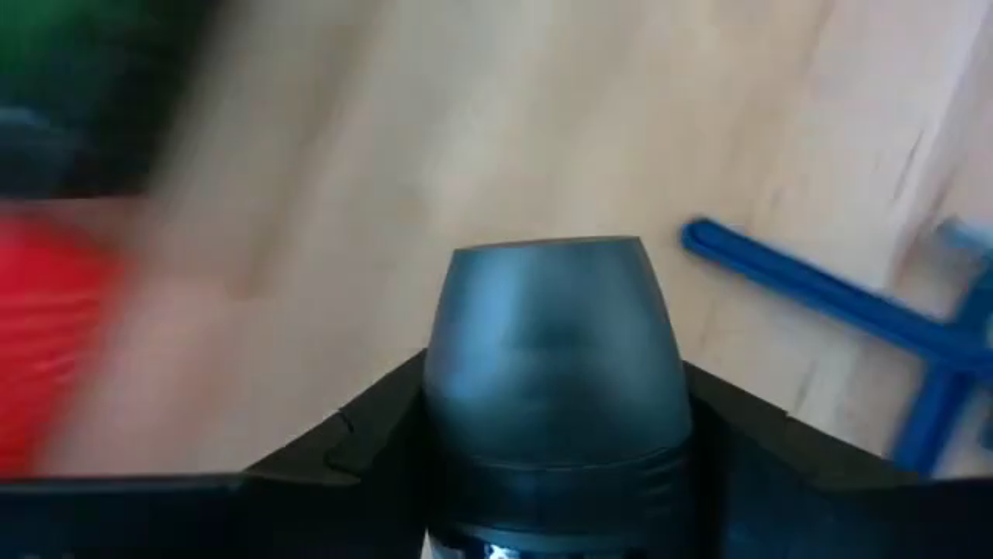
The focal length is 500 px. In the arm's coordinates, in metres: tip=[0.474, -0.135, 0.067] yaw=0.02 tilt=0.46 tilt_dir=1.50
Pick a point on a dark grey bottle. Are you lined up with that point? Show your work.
Dark grey bottle: pixel (554, 350)
Spot straight below the gripper: (547, 371)
Offset right in the picture: about -0.004 m
Offset up in the picture: about 0.005 m
Picture right, in the arm's axes = (cos(yaw), sin(yaw)) = (cos(0.02), sin(0.02)) = (1.000, 0.020)
Picture up, in the arm's axes = (-sin(yaw), cos(yaw)) = (-0.020, 1.000)
Move = offset right * picture right + offset up * picture up = -0.004 * (1.000, 0.020) + 0.005 * (-0.020, 1.000) = (-0.004, 0.005) m
Target = tip + move = (0.474, -0.135) + (-0.004, 0.005) = (0.470, -0.130) m
Distance to move = sqrt((-0.004)^2 + 0.005^2) = 0.006 m
Lined up (within 0.02 m)? 0.006 < 0.02, so yes
